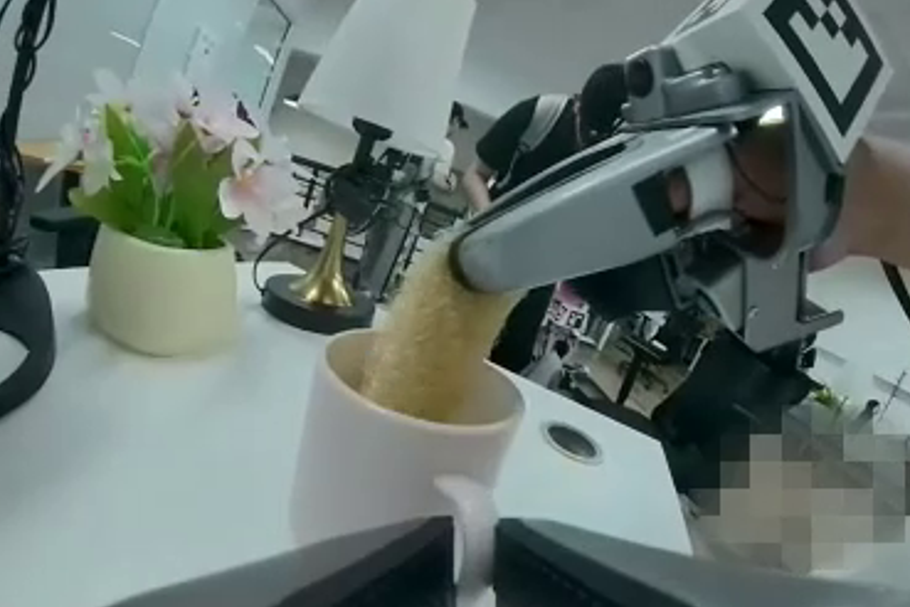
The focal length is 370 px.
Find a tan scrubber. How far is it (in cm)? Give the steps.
Position in the image: (440, 331)
Endpoints: (393, 311), (483, 357)
Span in pixels = sqrt((483 - 393)^2 + (357 - 311)^2) = 101 px
Actual span: about 4.0 cm
Depth = focal length * actual span / span in pixels = 370 * 4.0 / 101 = 14.7 cm
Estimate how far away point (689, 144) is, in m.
0.10
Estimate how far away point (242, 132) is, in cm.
22.5
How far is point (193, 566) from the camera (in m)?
0.12
